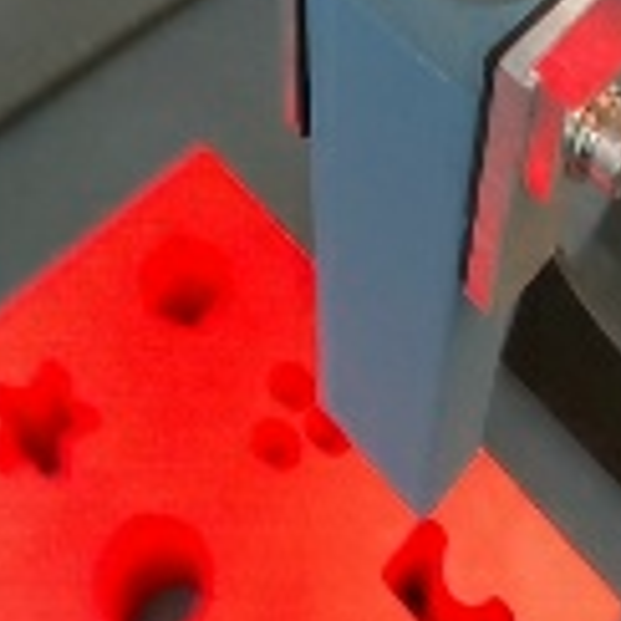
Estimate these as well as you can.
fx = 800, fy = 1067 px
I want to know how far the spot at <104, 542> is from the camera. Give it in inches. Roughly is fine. About 11 inches
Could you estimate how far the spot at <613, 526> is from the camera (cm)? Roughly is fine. About 34 centimeters
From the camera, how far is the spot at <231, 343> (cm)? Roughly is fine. About 31 centimeters
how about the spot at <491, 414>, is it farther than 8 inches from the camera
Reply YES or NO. YES
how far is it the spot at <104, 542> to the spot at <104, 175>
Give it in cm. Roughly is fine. About 18 centimeters
